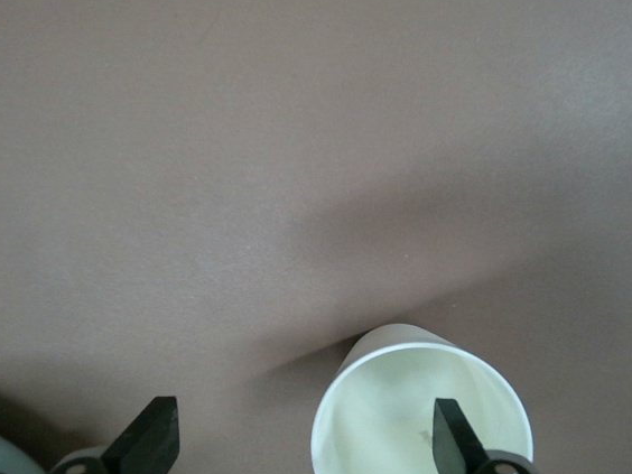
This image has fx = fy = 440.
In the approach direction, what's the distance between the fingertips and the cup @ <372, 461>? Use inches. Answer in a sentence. Along the gripper's pointing direction, the cup @ <372, 461> lies ahead of the fingertips by 1.1 in.
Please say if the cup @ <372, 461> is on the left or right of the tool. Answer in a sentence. The side of the gripper that the cup @ <372, 461> is on is the right.
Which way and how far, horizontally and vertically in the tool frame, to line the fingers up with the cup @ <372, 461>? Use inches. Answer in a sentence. In the gripper frame, pointing the fingers straight at the cup @ <372, 461> calls for a shift of 1.1 in to the right and 1.3 in down.
